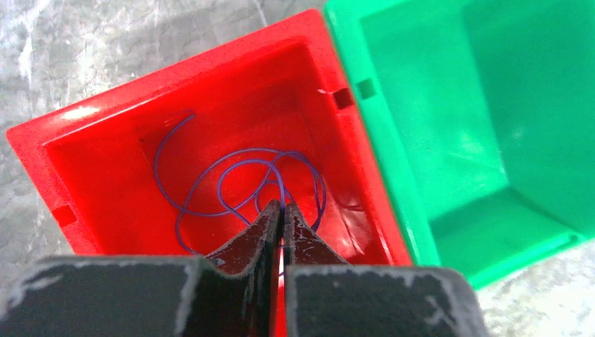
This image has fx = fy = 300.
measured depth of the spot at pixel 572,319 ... 24.2 cm
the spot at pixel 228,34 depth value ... 18.1 cm
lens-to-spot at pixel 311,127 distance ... 18.0 cm
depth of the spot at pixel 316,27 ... 11.0 cm
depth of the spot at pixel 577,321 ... 24.3 cm
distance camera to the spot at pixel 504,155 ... 20.8 cm
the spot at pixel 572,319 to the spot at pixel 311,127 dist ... 26.6 cm
